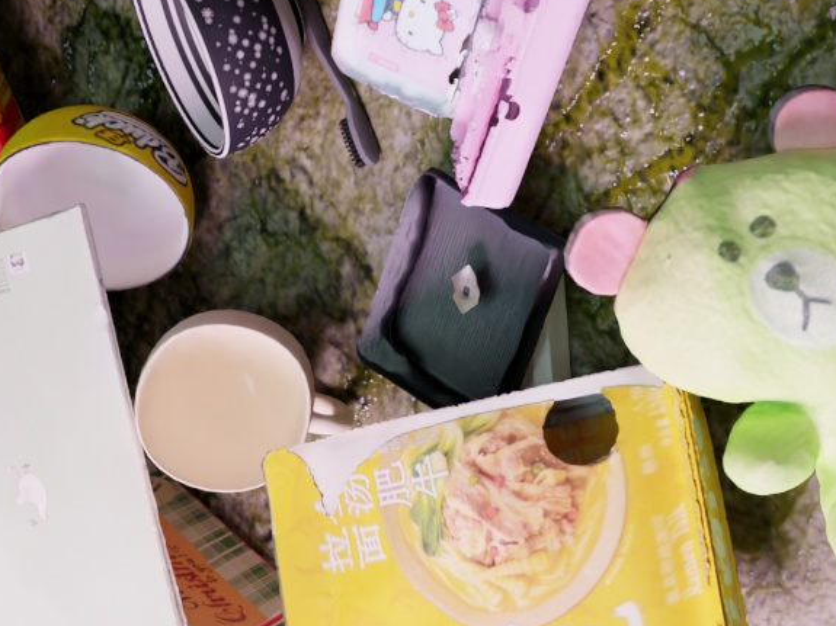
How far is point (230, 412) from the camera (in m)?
0.720
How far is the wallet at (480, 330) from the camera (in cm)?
68.0
